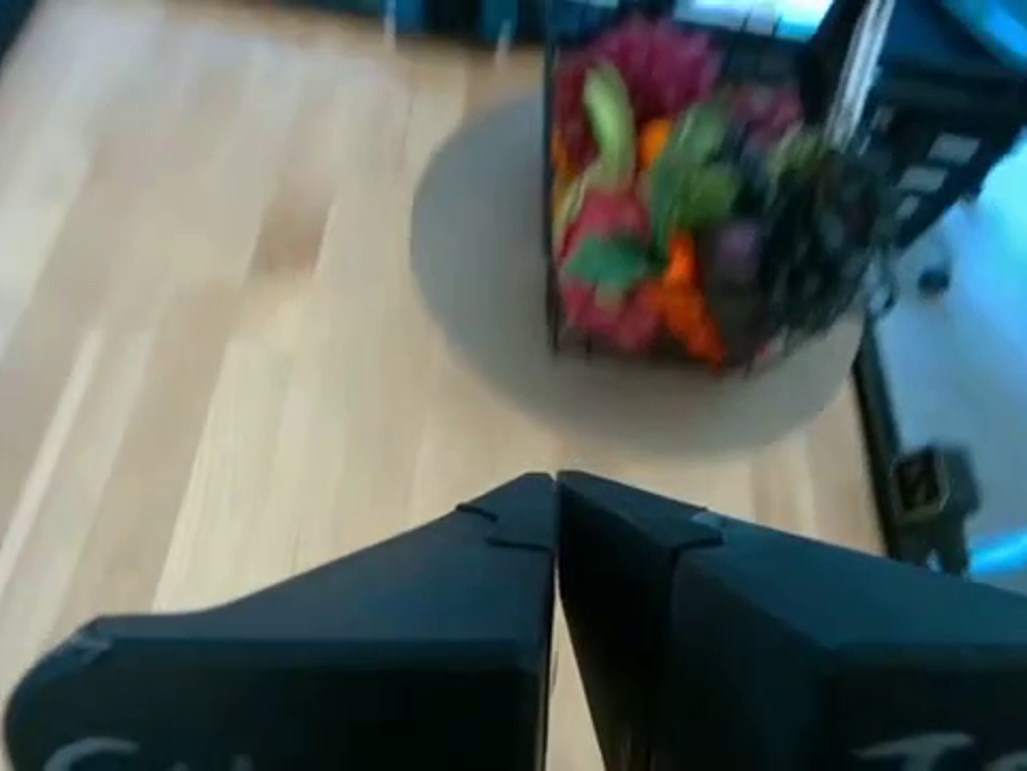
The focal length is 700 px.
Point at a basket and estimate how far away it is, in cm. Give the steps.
Pixel: (760, 320)
Edges: (544, 187), (886, 187)
Apparent size = 886 − 544 = 342 px
Real size ≈ 22.7 cm
Depth = focal length × real size ÷ apparent size = 700 × 22.7 ÷ 342 = 46.5 cm
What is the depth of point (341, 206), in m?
0.56
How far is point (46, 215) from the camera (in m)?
0.51
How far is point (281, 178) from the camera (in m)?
0.56
